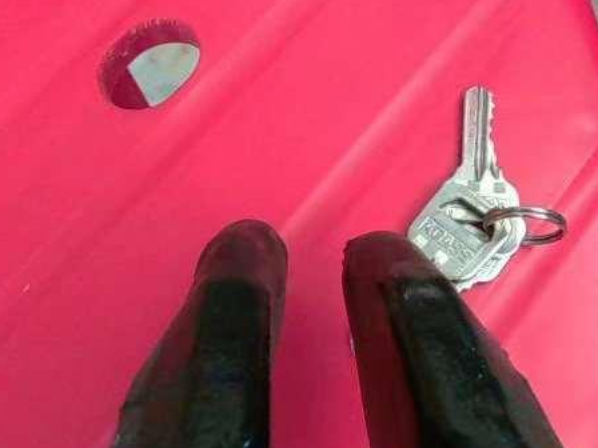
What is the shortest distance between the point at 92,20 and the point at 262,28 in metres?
0.05

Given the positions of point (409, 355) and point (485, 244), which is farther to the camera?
point (485, 244)

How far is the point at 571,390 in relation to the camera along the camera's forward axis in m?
0.12

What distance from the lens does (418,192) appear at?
133 millimetres

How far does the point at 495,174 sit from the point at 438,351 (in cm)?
7.7

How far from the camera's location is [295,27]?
0.15 meters

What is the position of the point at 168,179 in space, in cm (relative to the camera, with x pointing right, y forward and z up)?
(-3.4, 13.8, 1.2)

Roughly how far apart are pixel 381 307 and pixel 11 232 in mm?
108

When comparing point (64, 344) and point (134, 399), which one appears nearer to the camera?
point (134, 399)

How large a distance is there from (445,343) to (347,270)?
4.1 centimetres

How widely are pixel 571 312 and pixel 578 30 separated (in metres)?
0.07

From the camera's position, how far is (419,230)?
0.12m

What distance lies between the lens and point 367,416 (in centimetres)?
7.9

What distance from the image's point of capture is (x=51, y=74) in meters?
0.15

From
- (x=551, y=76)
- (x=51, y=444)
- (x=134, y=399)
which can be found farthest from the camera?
(x=551, y=76)

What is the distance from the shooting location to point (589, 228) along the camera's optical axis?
0.414ft

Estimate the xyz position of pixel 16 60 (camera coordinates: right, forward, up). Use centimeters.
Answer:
(-8.5, 15.8, 4.9)

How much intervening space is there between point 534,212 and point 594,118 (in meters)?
0.03

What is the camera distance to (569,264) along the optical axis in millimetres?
124

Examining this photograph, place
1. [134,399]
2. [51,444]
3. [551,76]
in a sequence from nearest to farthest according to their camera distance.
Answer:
[134,399], [51,444], [551,76]

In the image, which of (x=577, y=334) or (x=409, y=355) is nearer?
(x=409, y=355)

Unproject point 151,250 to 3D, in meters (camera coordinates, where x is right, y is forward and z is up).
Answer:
(-0.037, 0.131, -0.006)

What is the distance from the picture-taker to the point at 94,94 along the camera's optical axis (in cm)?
15.1
